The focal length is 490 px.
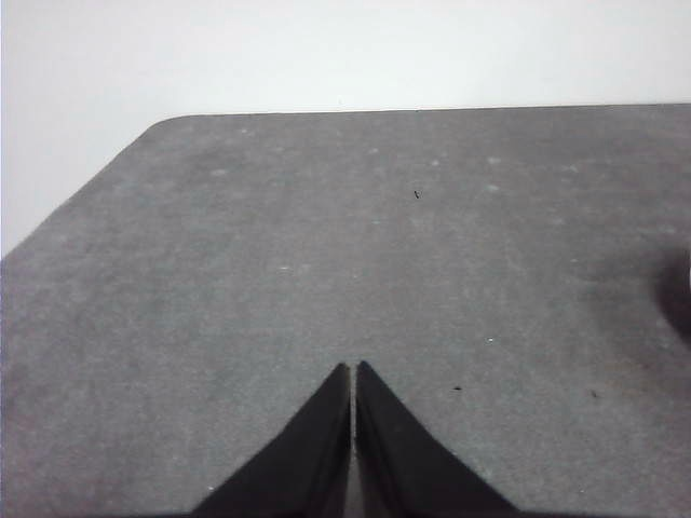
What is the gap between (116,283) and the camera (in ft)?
1.185

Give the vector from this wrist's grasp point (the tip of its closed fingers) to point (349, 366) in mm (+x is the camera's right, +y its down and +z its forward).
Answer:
(-4, 33, 163)

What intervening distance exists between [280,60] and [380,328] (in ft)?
1.573

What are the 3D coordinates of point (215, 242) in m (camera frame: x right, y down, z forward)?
(-0.115, -0.014, 0.407)

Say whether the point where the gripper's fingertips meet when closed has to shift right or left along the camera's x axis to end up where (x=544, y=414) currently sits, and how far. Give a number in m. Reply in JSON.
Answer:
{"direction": "right", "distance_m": 0.097}

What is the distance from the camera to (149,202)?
0.473 meters

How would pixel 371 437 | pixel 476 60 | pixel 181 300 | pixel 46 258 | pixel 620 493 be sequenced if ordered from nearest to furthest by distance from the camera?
pixel 371 437 < pixel 620 493 < pixel 181 300 < pixel 46 258 < pixel 476 60

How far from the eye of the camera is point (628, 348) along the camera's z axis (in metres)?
0.293

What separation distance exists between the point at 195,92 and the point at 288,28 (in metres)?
0.155

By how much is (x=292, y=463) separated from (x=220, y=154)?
0.541 meters

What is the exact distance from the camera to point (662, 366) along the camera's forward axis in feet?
0.921

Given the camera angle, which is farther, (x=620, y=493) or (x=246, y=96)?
(x=246, y=96)

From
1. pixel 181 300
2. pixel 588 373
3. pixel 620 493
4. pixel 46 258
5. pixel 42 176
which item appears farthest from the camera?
pixel 42 176

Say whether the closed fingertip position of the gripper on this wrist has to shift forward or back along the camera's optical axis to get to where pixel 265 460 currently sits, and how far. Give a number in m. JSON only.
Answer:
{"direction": "back", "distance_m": 0.044}

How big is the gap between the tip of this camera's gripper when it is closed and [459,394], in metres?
0.160

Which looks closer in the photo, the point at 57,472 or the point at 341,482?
the point at 341,482

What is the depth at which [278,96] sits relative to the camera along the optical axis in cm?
68.4

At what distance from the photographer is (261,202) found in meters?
0.467

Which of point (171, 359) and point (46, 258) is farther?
point (46, 258)

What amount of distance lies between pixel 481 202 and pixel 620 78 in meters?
0.385

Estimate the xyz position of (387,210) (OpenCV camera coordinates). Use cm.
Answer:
(3.1, -4.5, 44.7)

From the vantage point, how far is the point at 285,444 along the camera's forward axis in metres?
0.084

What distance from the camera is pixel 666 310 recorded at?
0.321 metres

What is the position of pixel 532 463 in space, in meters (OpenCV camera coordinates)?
(0.084, 0.096, 0.231)

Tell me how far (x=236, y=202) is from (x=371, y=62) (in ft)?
1.037

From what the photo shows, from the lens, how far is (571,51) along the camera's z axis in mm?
657

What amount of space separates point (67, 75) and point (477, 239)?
1.948 feet
